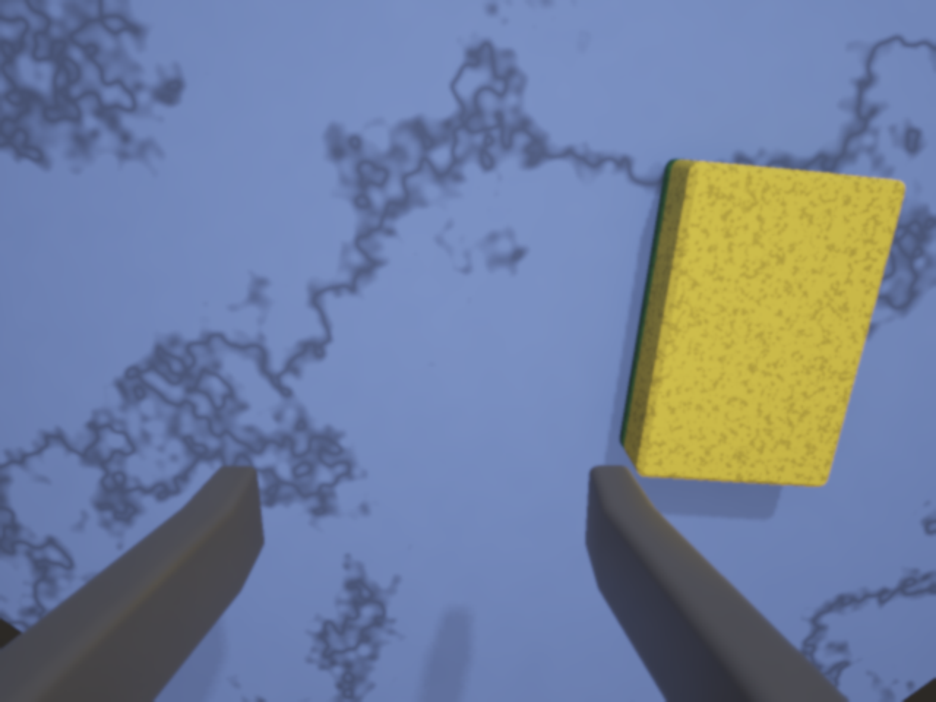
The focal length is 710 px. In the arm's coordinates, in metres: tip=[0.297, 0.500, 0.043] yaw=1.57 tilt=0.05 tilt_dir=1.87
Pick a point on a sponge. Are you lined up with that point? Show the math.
Sponge: pixel (753, 321)
Spot straight below the gripper: (427, 376)
Gap right in the image ~ 0.100 m
Gap up in the image ~ 0.026 m
Image right, in the arm's axes = (cos(yaw), sin(yaw)) = (cos(1.57), sin(1.57)) = (0.001, 1.000)
Image up, in the arm's axes = (-sin(yaw), cos(yaw)) = (-1.000, 0.001)
Move = gap right * image right + gap up * image up = 0.100 * (0.001, 1.000) + 0.026 * (-1.000, 0.001) = (-0.026, 0.100) m
New position = tip + move = (0.297, 0.500) + (-0.026, 0.100) = (0.271, 0.600) m
Distance to move = sqrt((-0.026)**2 + 0.100**2) = 0.103 m
Lined up (within 0.02 m)? 0.103 >= 0.02, so no
